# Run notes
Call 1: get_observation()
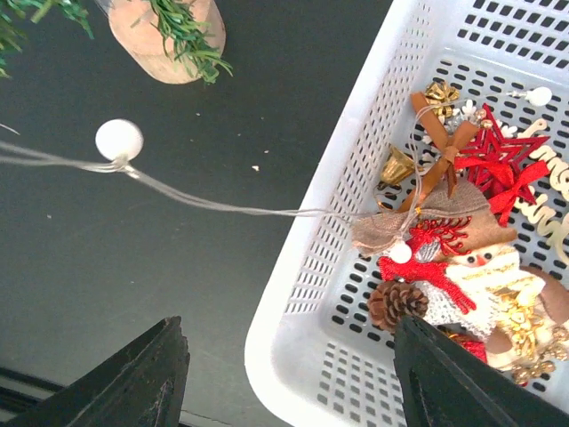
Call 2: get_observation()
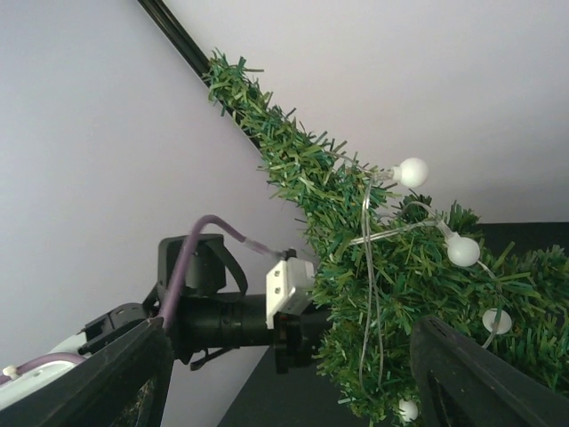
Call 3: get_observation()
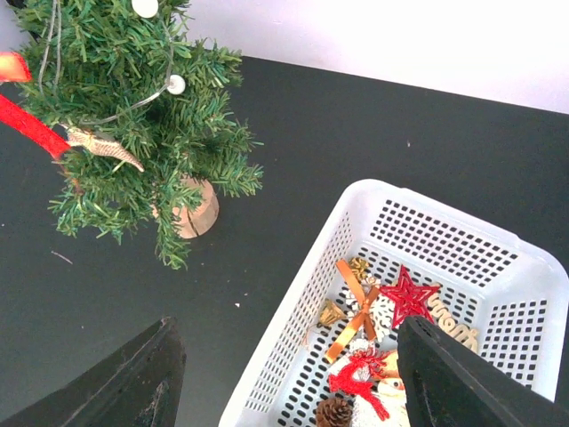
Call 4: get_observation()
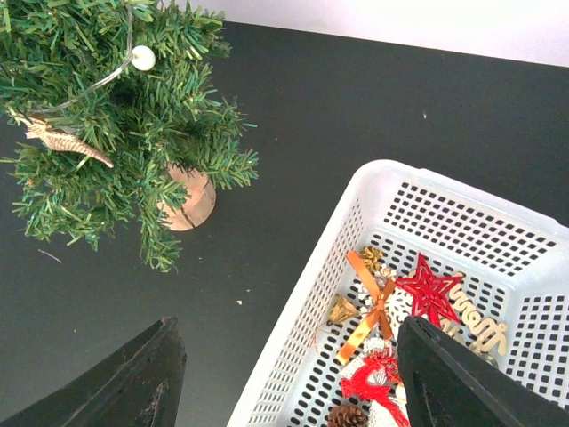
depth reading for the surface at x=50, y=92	22.3 cm
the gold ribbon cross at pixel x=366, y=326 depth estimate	39.3 cm
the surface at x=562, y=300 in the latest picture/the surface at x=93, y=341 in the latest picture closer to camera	the surface at x=562, y=300 in the latest picture
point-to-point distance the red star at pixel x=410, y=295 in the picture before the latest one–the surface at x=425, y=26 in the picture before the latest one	42.1 cm
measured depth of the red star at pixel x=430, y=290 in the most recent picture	41.2 cm
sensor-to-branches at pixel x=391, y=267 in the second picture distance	20.0 cm
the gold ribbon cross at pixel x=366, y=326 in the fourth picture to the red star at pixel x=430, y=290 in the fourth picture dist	9.0 cm
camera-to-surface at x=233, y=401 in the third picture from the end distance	71.6 cm
